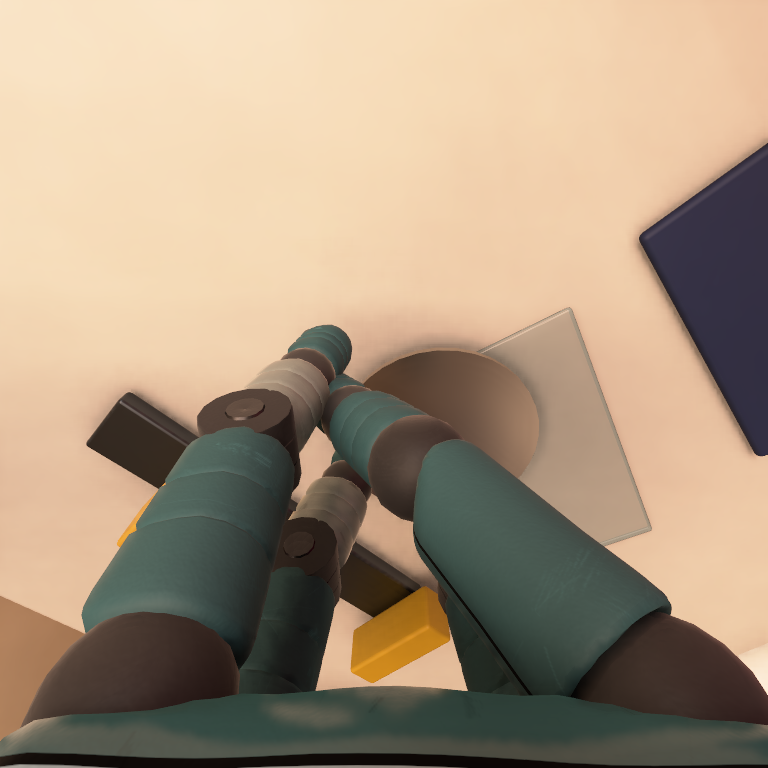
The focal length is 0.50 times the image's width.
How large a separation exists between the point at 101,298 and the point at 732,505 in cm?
31.3

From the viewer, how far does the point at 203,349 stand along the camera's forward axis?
0.567 ft

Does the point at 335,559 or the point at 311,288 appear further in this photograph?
the point at 311,288

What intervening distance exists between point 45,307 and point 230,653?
18.1 cm

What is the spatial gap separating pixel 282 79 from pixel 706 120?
13.8 cm

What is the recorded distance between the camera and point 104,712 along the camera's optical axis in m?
0.035

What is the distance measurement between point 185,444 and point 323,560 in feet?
0.401

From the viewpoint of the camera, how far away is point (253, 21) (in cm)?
12.2

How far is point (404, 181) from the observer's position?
14.2 cm

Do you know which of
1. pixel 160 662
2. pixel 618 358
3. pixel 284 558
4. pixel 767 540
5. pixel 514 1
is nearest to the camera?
pixel 160 662

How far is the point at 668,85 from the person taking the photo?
0.128 meters

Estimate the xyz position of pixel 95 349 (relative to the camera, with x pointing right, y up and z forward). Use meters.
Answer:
(-0.123, 0.015, 0.174)

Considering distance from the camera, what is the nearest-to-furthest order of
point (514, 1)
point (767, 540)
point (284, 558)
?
point (284, 558), point (514, 1), point (767, 540)

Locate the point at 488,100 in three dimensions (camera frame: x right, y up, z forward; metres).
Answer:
(0.034, 0.091, 0.130)

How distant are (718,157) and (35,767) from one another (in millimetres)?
203

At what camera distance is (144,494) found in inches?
8.35

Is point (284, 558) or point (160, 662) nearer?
point (160, 662)

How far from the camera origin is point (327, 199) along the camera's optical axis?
14.5cm

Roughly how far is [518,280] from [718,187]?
2.72 inches

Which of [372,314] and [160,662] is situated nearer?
[160,662]

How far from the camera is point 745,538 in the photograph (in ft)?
0.725

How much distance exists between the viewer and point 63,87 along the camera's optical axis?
0.130 m

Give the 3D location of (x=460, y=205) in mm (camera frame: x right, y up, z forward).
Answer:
(27, 64, 145)
